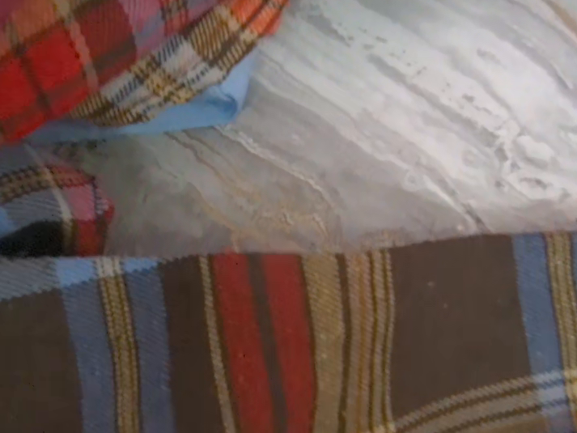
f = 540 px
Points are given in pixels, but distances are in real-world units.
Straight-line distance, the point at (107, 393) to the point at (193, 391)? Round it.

2 cm

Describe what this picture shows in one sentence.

Plaid fabric in brown, red, blue and tan lies along the bottom and in the upper left of a grey and white marble-patterned surface.

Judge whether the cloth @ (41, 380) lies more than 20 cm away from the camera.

no

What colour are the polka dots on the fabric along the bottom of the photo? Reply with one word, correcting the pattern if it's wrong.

Plaid

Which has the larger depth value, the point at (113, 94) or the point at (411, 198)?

the point at (411, 198)

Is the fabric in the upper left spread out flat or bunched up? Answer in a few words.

Bunched up and folded over

